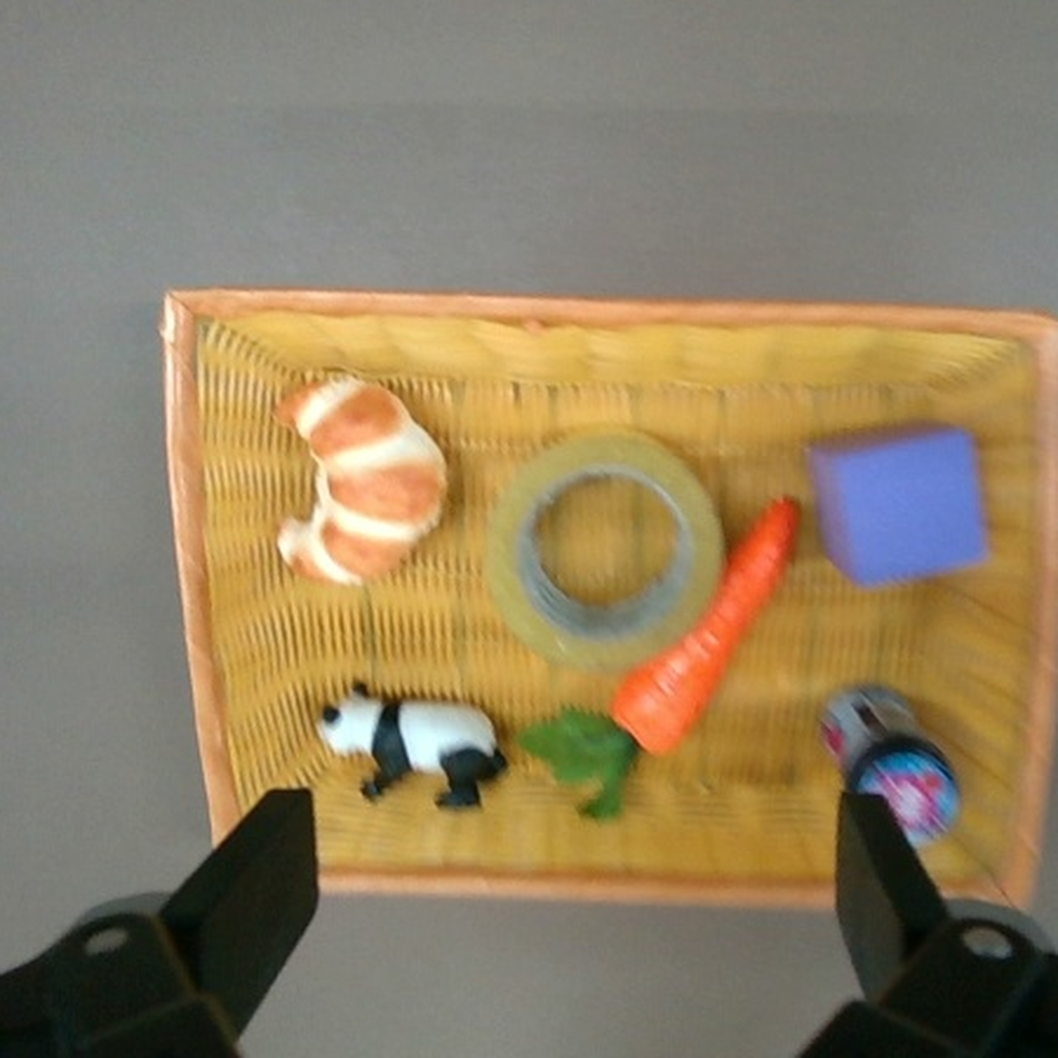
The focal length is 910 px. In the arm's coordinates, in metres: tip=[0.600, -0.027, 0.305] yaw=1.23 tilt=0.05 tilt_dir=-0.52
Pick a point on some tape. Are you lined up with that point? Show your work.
Tape: at (591, 635)
Where the gripper would land: (618, 544)
Error right in the picture ≈ -0.012 m
Error up in the picture ≈ -0.036 m
Picture right, in the arm's axes = (cos(yaw), sin(yaw)) = (cos(1.23), sin(1.23)) = (0.334, 0.942)
Picture up, in the arm's axes = (-sin(yaw), cos(yaw)) = (-0.942, 0.334)
Move = error right × picture right + error up × picture up = -0.012 × (0.334, 0.942) + (-0.036) × (-0.942, 0.334) = (0.030, -0.023) m
Target = tip + move = (0.600, -0.027) + (0.030, -0.023) = (0.630, -0.050) m
Distance to move = √(0.030² + (-0.023)²) = 0.038 m
Lined up (within 0.02 m)? 0.038 ≥ 0.02, so no
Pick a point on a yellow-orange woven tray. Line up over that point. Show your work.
Yellow-orange woven tray: at (732, 382)
Where the gripper would land: (618, 544)
Error right in the picture ≈ 0.059 m
Error up in the picture ≈ 0.082 m
Picture right, in the arm's axes = (cos(yaw), sin(yaw)) = (cos(1.23), sin(1.23)) = (0.334, 0.942)
Picture up, in the arm's axes = (-sin(yaw), cos(yaw)) = (-0.942, 0.334)
Move = error right × picture right + error up × picture up = 0.059 × (0.334, 0.942) + 0.082 × (-0.942, 0.334) = (-0.058, 0.083) m
Target = tip + move = (0.600, -0.027) + (-0.058, 0.083) = (0.542, 0.056) m
Distance to move = √((-0.058)² + 0.083²) = 0.101 m
Lined up before moving (within 0.02 m)? 0.101 ≥ 0.02, so no
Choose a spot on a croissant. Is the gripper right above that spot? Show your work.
Croissant: at (382, 471)
Where the gripper would land: (618, 544)
Error right in the picture ≈ -0.104 m
Error up in the picture ≈ 0.046 m
Picture right, in the arm's axes = (cos(yaw), sin(yaw)) = (cos(1.23), sin(1.23)) = (0.334, 0.942)
Picture up, in the arm's axes = (-sin(yaw), cos(yaw)) = (-0.942, 0.334)
Move = error right × picture right + error up × picture up = -0.104 × (0.334, 0.942) + 0.046 × (-0.942, 0.334) = (-0.078, -0.083) m
Target = tip + move = (0.600, -0.027) + (-0.078, -0.083) = (0.522, -0.110) m
Distance to move = √((-0.078)² + (-0.083)²) = 0.114 m
Lined up (within 0.02 m)? 0.114 ≥ 0.02, so no
